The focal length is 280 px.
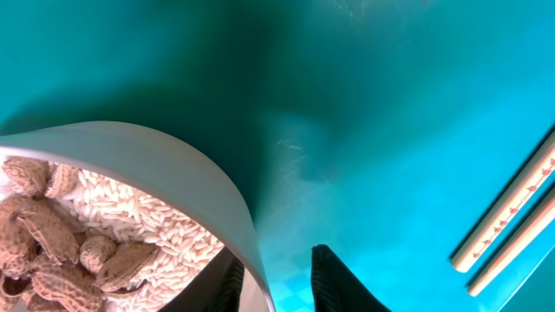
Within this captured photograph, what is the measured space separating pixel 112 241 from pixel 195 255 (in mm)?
32

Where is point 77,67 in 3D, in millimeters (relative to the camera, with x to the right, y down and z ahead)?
(-67, -30, 92)

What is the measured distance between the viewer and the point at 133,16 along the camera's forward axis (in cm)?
8.6

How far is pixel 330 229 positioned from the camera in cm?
12.7

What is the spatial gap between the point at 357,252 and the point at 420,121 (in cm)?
6.8

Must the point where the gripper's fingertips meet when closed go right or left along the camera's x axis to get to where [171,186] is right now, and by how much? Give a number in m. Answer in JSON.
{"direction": "left", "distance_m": 0.024}

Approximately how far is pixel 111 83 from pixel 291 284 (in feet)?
0.396

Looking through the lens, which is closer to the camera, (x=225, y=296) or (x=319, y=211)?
(x=225, y=296)

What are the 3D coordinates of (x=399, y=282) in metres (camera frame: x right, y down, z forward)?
(0.062, 0.065, 0.144)

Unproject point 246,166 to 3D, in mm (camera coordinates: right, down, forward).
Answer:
(-12, 4, 111)

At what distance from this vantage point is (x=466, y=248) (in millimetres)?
128

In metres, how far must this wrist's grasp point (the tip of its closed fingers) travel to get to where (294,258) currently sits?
0.043

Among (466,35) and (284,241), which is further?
(284,241)

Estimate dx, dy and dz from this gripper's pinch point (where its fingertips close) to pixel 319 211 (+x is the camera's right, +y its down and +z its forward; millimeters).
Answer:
(19, -10, 26)

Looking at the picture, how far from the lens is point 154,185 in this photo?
6.2 centimetres

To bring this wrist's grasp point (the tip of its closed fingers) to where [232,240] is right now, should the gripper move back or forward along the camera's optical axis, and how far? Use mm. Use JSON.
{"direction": "back", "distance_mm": 26}

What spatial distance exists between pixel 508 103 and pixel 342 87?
0.060 metres

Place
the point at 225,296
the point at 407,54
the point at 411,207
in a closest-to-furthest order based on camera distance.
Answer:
the point at 225,296, the point at 407,54, the point at 411,207

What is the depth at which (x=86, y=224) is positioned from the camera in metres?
0.103

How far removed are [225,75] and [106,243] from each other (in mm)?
76

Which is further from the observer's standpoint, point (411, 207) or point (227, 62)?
point (411, 207)

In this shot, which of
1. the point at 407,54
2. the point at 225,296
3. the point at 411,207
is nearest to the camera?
the point at 225,296

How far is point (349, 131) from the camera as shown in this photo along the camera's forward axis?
104 millimetres

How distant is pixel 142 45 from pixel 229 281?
0.251 ft

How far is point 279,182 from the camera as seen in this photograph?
0.375ft

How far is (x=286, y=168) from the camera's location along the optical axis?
11.1 centimetres

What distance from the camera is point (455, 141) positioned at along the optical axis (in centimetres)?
10.7
